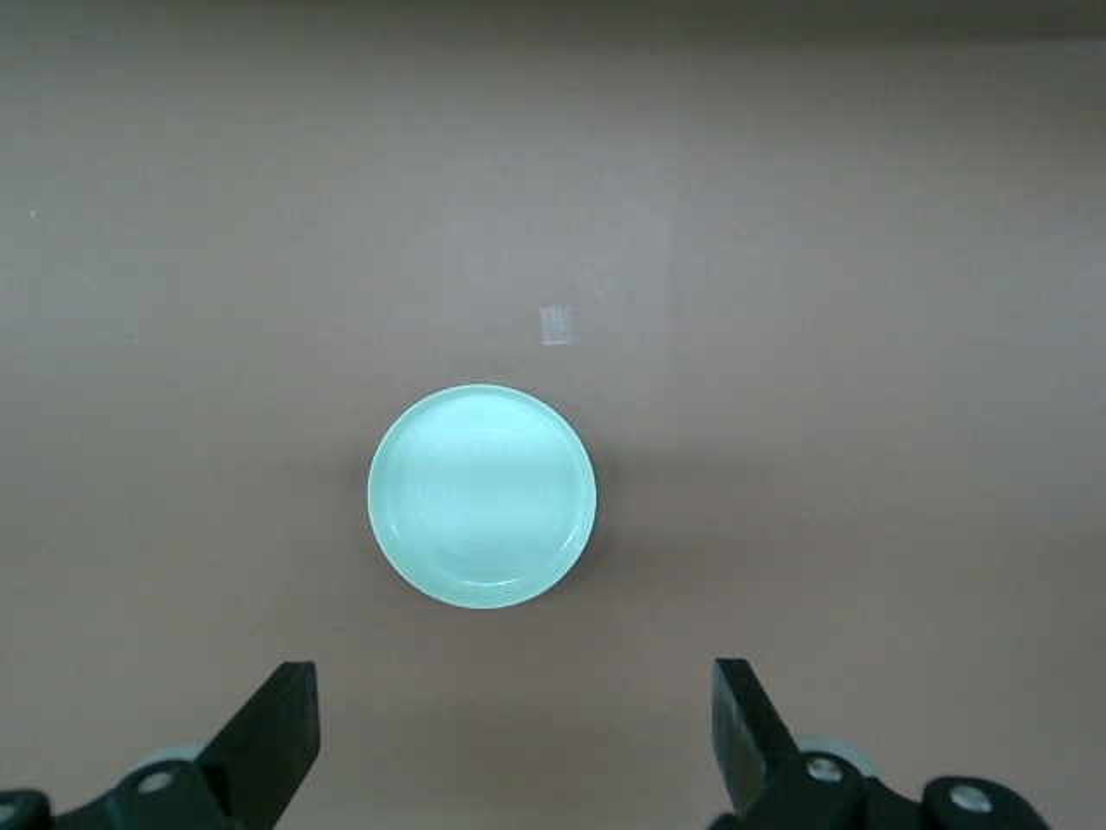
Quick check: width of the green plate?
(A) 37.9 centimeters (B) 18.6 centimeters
B
